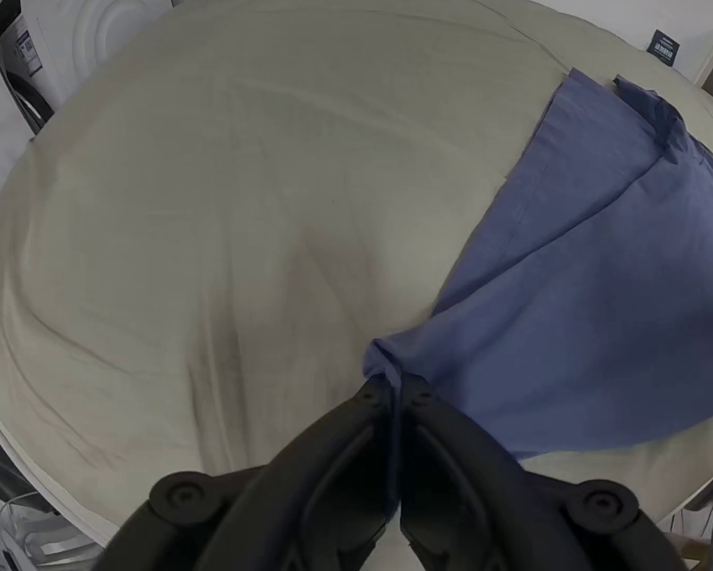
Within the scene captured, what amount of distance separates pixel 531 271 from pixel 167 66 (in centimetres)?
46.4

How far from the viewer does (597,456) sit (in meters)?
0.102

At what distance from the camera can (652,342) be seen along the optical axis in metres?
0.112

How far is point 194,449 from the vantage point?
117mm

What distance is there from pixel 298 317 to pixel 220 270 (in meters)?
0.052

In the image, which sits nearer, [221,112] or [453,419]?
[453,419]

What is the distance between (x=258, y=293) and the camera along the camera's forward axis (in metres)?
0.146

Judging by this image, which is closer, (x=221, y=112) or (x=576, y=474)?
(x=576, y=474)

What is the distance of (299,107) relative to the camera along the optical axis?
20.4cm

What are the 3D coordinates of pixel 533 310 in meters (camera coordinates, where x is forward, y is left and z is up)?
(0.132, -0.088, -0.015)

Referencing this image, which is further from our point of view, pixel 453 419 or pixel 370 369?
pixel 370 369

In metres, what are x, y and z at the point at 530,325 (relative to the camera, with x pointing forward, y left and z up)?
(0.129, -0.085, -0.022)

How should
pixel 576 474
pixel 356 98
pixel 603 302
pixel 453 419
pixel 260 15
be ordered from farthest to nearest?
pixel 260 15, pixel 356 98, pixel 603 302, pixel 576 474, pixel 453 419

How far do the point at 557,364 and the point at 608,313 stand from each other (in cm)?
4.9

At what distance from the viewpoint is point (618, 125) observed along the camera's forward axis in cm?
19.5

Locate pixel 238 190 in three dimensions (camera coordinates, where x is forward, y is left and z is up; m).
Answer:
(0.173, 0.076, 0.057)

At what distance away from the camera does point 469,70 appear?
22.7 centimetres

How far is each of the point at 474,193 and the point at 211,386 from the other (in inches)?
7.03

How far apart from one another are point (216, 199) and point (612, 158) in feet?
1.035

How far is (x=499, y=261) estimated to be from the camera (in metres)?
0.144

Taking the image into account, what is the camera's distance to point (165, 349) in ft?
0.446

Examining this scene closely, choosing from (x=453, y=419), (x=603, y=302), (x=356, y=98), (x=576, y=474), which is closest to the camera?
(x=453, y=419)

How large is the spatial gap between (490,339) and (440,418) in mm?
63
